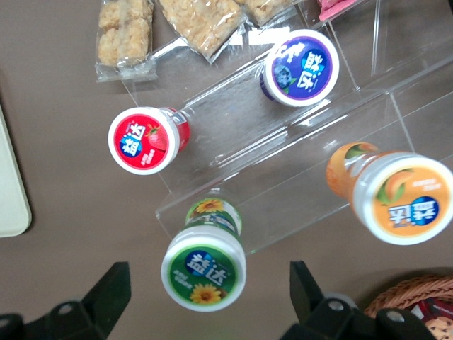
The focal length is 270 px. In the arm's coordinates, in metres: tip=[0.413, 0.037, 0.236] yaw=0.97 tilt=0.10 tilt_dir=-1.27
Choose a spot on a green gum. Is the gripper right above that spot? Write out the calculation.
Green gum: pixel (204, 268)
Where the gripper would land: (215, 252)
Gap right in the image ≈ -0.007 m
Gap up in the image ≈ -0.011 m
Image right, in the arm's axes = (cos(yaw), sin(yaw)) = (cos(0.97), sin(0.97)) = (0.565, 0.825)
Image up, in the arm's axes = (-sin(yaw), cos(yaw)) = (-0.825, 0.565)
Move = gap right × image right + gap up × image up = -0.007 × (0.565, 0.825) + (-0.011) × (-0.825, 0.565) = (0.005, -0.012) m
Goal = tip + move = (0.413, 0.037) + (0.005, -0.012) = (0.418, 0.025) m
Length of the move = √(0.005² + (-0.012)²) = 0.013 m
Lined up (within 0.02 m)? 0.013 < 0.02, so yes
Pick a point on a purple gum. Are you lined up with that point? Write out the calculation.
Purple gum: pixel (300, 67)
Where the gripper would land: (215, 252)
Gap right in the image ≈ 0.060 m
Gap up in the image ≈ 0.116 m
Image right, in the arm's axes = (cos(yaw), sin(yaw)) = (cos(0.97), sin(0.97)) = (0.565, 0.825)
Image up, in the arm's axes = (-sin(yaw), cos(yaw)) = (-0.825, 0.565)
Move = gap right × image right + gap up × image up = 0.060 × (0.565, 0.825) + 0.116 × (-0.825, 0.565) = (-0.062, 0.115) m
Goal = tip + move = (0.413, 0.037) + (-0.062, 0.115) = (0.351, 0.152) m
Length of the move = √((-0.062)² + 0.115²) = 0.131 m
Lined up (within 0.02 m)? 0.131 ≥ 0.02, so no
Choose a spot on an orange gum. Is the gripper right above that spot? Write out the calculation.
Orange gum: pixel (399, 195)
Where the gripper would land: (215, 252)
Gap right in the image ≈ 0.107 m
Gap up in the image ≈ 0.036 m
Image right, in the arm's axes = (cos(yaw), sin(yaw)) = (cos(0.97), sin(0.97)) = (0.565, 0.825)
Image up, in the arm's axes = (-sin(yaw), cos(yaw)) = (-0.825, 0.565)
Move = gap right × image right + gap up × image up = 0.107 × (0.565, 0.825) + 0.036 × (-0.825, 0.565) = (0.031, 0.109) m
Goal = tip + move = (0.413, 0.037) + (0.031, 0.109) = (0.444, 0.146) m
Length of the move = √(0.031² + 0.109²) = 0.113 m
Lined up (within 0.02 m)? 0.113 ≥ 0.02, so no
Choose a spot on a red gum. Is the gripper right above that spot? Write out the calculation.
Red gum: pixel (145, 139)
Where the gripper would land: (215, 252)
Gap right in the image ≈ -0.060 m
Gap up in the image ≈ 0.064 m
Image right, in the arm's axes = (cos(yaw), sin(yaw)) = (cos(0.97), sin(0.97)) = (0.565, 0.825)
Image up, in the arm's axes = (-sin(yaw), cos(yaw)) = (-0.825, 0.565)
Move = gap right × image right + gap up × image up = -0.060 × (0.565, 0.825) + 0.064 × (-0.825, 0.565) = (-0.087, -0.013) m
Goal = tip + move = (0.413, 0.037) + (-0.087, -0.013) = (0.326, 0.024) m
Length of the move = √((-0.087)² + (-0.013)²) = 0.088 m
Lined up (within 0.02 m)? 0.088 ≥ 0.02, so no
